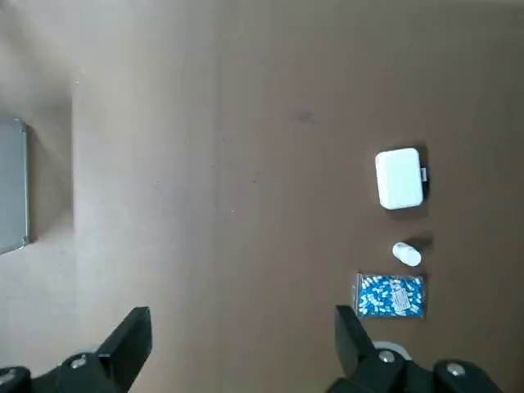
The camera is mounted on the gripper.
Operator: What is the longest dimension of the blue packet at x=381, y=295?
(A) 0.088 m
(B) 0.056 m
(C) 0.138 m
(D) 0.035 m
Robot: (C)
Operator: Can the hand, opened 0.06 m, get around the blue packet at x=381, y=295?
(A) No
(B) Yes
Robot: (A)
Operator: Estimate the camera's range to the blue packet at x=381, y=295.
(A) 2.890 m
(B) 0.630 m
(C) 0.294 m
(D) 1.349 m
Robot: (B)
